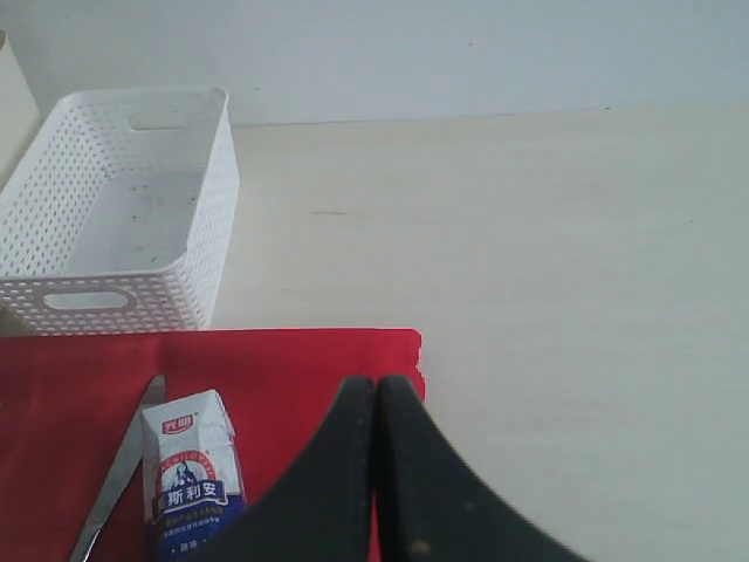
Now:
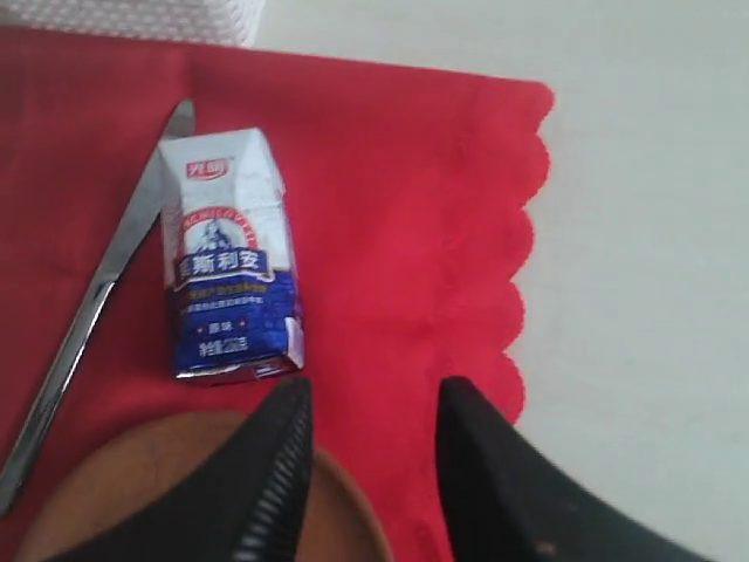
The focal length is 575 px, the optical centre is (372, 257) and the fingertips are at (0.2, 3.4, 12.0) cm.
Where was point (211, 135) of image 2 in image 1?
[180, 398]
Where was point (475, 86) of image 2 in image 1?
[369, 335]
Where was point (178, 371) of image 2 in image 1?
out of view
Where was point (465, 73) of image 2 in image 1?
[361, 328]
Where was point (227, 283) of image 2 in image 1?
[193, 510]
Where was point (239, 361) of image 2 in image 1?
out of view
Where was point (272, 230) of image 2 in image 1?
[226, 464]
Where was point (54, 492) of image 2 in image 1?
out of view
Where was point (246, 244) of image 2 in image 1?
[207, 477]
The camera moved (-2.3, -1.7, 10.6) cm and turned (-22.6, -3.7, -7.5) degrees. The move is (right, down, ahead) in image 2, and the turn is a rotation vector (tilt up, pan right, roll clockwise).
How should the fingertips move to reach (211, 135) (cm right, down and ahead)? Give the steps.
Match in image 1: (180, 398)
Lens distortion: small, but there's too little parallax to triangulate reliably
Estimated depth ≈ 24.8 cm
Right of the camera = (x − centre x) × depth ÷ focal length = (211 − 372) × 24.8 ÷ 575 = -6.9 cm
Down from the camera = (y − centre y) × depth ÷ focal length = (135 − 257) × 24.8 ÷ 575 = -5.3 cm
Offset = (right, down, depth) − fingertips = (-6.9, -5.3, 24.8) − (0.2, 3.4, 12.0) = (-7.1, -8.7, 12.8) cm
Between the fingers? no
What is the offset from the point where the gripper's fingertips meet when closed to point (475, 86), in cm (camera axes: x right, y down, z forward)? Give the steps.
Match in image 1: (369, 335)
Lens distortion: small
With the camera's turn undone = (369, 335) rotated by (22.6, 3.7, 7.5) degrees = (412, 106)
Parallax in x = 412 − 475 = -63 px
Pixels from centre = 412 − 372 = 40 px
Depth = (focal length × move right − pixels from centre × move ahead) ÷ parallax = (575 × (-2.3) − 40 × 10.6) ÷ (-63) = (-1322.5 − 424) ÷ (-63) = -1746.5 ÷ (-63) = 27.7 cm
Right of the camera = (x − centre x) × depth ÷ focal length = (475 − 372) × 27.7 ÷ 575 = 5.0 cm
Down from the camera = (y − centre y) × depth ÷ focal length = (86 − 257) × 27.7 ÷ 575 = -8.2 cm
Offset = (right, down, depth) − fingertips = (5.0, -8.2, 27.7) − (0.2, 3.4, 12.0) = (4.8, -11.6, 15.7) cm
Between the fingers? no
